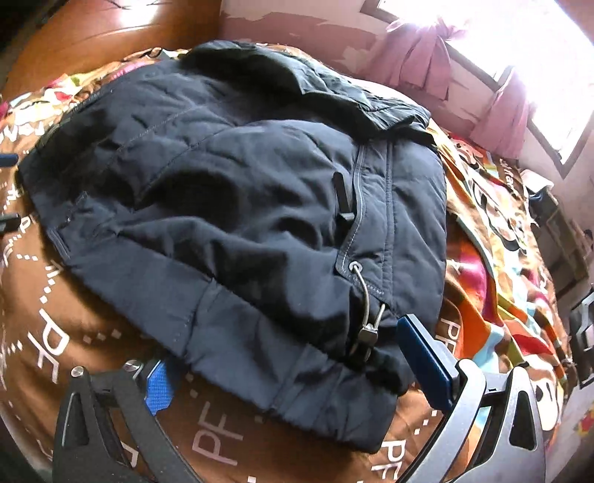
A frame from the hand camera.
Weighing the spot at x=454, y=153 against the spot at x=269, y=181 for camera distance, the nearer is the spot at x=269, y=181.
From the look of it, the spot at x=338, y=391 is 9.9 cm from the camera.
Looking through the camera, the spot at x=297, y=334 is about 10.8 cm away.
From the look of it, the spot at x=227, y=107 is 20.6 cm from the camera.
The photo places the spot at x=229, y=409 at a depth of 10.2 cm.
